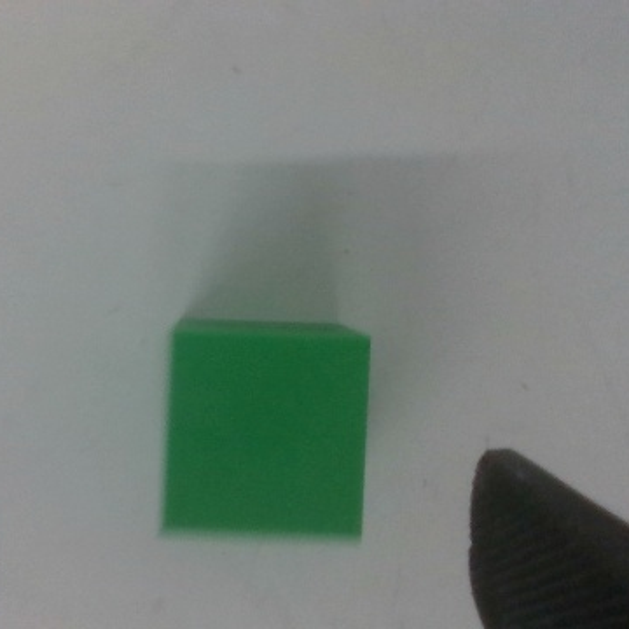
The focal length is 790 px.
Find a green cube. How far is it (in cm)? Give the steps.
Position in the image: (269, 378)
Edge pixels: (169, 423), (364, 432)
Size in the image = √((364 - 169)² + (432 - 423)²) = 195 px
True size ≈ 4.8 cm
Distance from the camera = focal length · true size / size in the image = 790 · 4.8 / 195 = 19.4 cm
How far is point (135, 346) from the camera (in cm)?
24.6
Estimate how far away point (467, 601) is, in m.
0.248
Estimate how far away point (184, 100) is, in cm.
24.2
